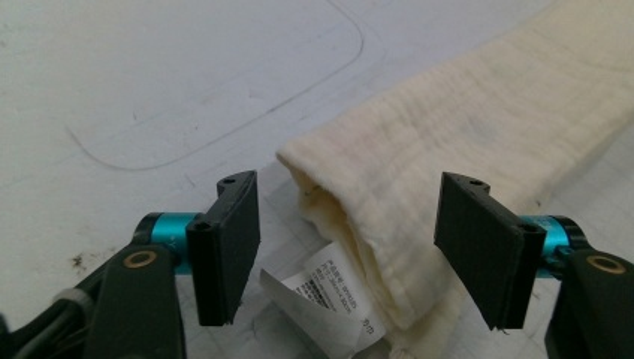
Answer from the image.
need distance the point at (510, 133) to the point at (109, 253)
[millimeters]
155 millimeters

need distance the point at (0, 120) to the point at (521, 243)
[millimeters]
179 millimeters

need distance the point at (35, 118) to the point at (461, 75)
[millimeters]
178 millimeters

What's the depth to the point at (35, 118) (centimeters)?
12.8 centimeters

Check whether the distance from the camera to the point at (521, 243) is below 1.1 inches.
no

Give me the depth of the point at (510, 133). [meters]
0.131 meters

